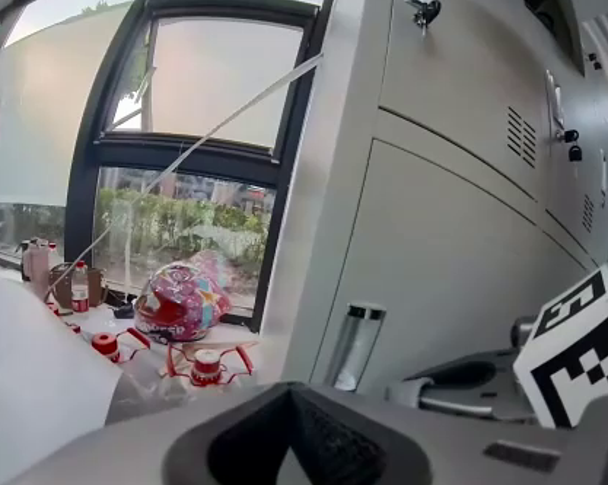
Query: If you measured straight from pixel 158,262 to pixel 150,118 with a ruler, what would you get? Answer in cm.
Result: 68.6
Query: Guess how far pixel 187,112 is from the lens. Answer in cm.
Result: 85.7
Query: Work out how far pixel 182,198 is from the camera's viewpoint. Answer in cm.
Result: 90.6
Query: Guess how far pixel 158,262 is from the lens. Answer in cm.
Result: 93.5
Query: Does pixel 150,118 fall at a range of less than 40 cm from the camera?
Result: No.
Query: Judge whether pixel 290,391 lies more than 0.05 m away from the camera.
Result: Yes.
